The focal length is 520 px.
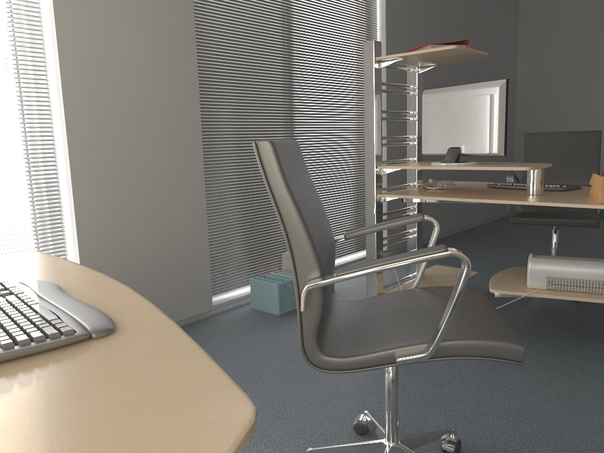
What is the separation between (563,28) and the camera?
6.29 meters

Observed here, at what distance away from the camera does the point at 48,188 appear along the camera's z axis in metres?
2.57

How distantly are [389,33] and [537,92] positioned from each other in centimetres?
308

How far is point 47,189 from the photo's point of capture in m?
2.57

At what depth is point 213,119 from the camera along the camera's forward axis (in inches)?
126

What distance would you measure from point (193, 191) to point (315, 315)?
6.28 feet

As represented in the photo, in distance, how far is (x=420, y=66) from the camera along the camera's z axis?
10.4 feet

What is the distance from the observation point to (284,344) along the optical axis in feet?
8.91

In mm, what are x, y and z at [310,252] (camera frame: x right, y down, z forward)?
(21, 65, 1292)

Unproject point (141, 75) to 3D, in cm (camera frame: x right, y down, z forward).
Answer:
(-84, -79, 275)

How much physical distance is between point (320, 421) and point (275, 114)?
2.24 m

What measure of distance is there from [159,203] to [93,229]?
402mm

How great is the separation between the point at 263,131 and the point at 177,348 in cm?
286

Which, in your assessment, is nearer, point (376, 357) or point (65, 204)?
point (376, 357)

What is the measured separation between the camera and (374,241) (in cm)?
301

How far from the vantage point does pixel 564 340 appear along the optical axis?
105 inches

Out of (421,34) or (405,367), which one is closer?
(405,367)

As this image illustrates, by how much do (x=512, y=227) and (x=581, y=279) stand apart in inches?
141

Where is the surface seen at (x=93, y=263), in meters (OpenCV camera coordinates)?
(-1.05, 0.19, 2.63)

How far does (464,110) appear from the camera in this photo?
272 centimetres

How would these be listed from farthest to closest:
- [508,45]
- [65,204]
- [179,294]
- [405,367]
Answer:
[508,45] > [179,294] > [65,204] > [405,367]

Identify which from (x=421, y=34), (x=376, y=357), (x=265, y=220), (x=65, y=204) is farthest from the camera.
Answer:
(x=421, y=34)

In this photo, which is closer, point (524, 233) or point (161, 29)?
point (161, 29)
